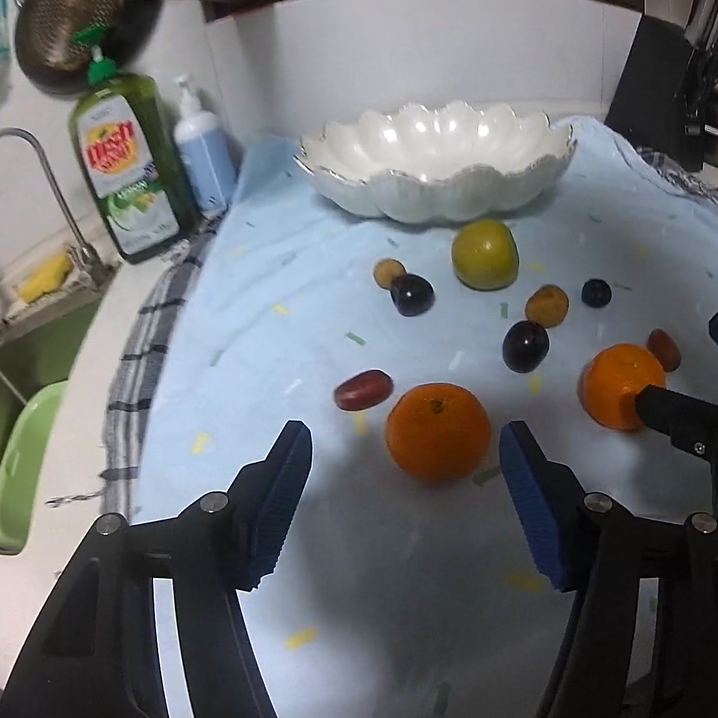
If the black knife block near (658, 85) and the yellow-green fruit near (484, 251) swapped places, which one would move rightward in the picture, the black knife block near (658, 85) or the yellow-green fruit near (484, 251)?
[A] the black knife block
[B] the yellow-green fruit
[B]

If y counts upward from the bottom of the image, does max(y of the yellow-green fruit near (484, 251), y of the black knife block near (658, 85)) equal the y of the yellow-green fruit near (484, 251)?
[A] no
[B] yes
[A]

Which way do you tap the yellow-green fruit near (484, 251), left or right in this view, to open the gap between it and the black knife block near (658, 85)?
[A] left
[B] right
[A]

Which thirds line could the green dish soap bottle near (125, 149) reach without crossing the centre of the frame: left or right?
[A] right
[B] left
[B]

